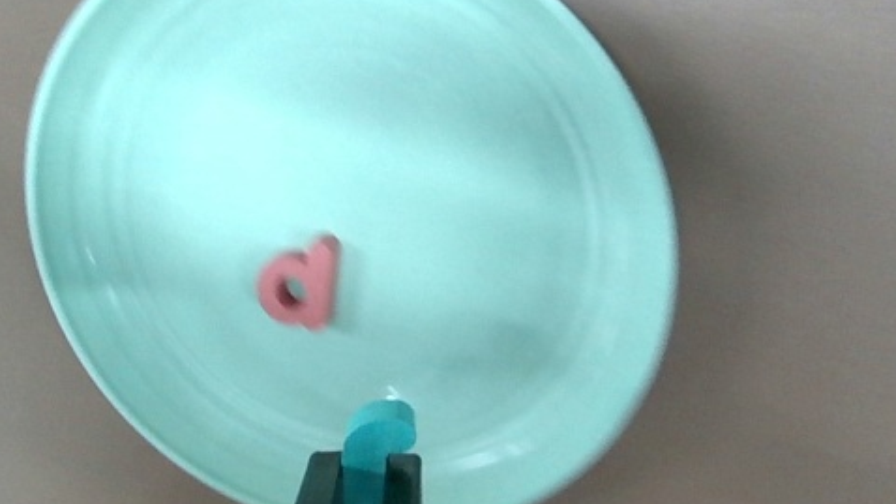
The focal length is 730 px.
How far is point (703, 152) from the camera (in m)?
0.204
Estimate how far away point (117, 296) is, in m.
0.243
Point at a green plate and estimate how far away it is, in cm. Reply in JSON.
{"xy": [297, 72], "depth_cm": 21.5}
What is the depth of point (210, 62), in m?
0.217
